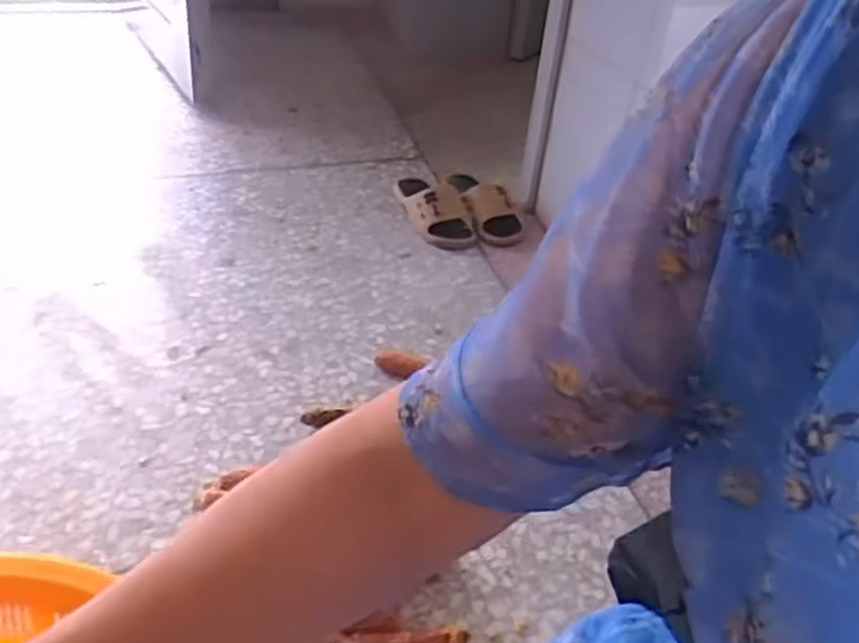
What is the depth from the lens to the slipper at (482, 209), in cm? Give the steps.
Edge pixels: (463, 173), (505, 247)
Physical span across the line of sight ≈ 18.2 cm
Apparent span = sqrt((505 - 463)^2 + (247 - 173)^2) = 85 px
Focal length ≈ 780 px
Depth = focal length * physical span / apparent span = 780 * 18.2 / 85 = 167.0 cm
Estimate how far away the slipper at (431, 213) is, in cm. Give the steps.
Edge pixels: (420, 178), (457, 250)
Physical span across the line of sight ≈ 17.5 cm
Apparent span = sqrt((457 - 420)^2 + (250 - 178)^2) = 81 px
Depth = focal length * physical span / apparent span = 780 * 17.5 / 81 = 168.5 cm
